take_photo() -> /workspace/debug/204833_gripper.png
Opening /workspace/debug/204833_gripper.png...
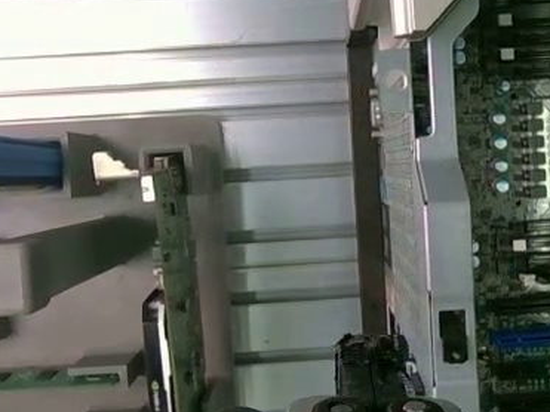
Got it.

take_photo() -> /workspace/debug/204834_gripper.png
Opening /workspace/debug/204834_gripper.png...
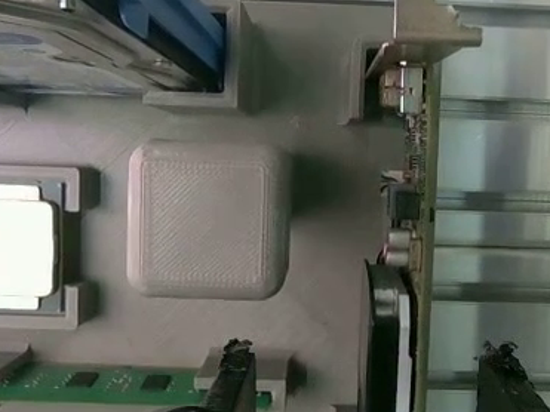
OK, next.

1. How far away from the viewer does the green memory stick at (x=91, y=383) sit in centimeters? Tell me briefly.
24.5 centimeters.
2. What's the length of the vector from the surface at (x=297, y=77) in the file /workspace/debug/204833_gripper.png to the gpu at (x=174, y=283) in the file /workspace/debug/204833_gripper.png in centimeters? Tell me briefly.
I'd say 15.1 centimeters.
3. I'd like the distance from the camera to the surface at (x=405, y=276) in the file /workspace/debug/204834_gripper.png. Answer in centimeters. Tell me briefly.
Around 17.5 centimeters.
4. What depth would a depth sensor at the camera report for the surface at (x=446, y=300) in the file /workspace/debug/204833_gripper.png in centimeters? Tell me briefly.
Estimated at 20.7 centimeters.
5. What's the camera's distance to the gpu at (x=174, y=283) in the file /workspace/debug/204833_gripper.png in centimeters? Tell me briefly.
About 31.3 centimeters.
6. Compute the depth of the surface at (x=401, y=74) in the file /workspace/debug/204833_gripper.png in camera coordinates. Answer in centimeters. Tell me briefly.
The surface at (x=401, y=74) in the file /workspace/debug/204833_gripper.png sits about 21.8 centimeters away.
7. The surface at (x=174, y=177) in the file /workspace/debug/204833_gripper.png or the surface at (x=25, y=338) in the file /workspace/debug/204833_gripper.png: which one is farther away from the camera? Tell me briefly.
I think the surface at (x=25, y=338) in the file /workspace/debug/204833_gripper.png.
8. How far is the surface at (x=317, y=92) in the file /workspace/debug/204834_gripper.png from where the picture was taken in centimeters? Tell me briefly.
Its depth is about 24.2 centimeters.
